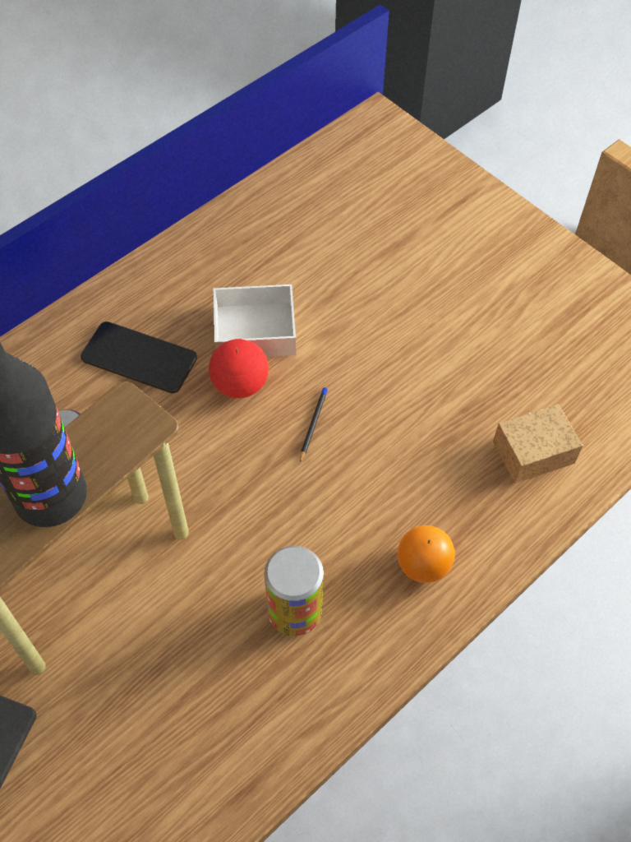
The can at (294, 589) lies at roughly 1.1 m from the camera.
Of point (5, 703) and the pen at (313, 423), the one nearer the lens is point (5, 703).
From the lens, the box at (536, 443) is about 1.3 m away.
